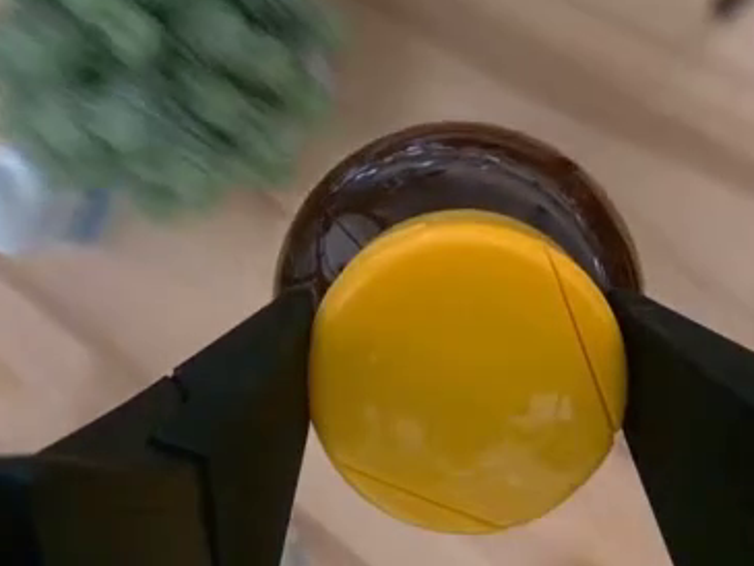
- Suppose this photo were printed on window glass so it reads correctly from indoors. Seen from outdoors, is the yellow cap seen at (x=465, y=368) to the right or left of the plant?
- left
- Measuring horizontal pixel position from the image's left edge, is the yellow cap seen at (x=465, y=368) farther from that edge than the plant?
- yes
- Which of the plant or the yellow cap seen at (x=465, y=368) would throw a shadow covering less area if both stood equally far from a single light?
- the yellow cap
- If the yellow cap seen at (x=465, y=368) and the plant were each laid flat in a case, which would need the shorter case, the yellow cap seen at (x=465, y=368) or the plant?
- the yellow cap
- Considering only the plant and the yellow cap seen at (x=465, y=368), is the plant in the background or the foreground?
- the background
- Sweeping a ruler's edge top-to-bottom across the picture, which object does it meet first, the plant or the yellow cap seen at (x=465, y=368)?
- the plant
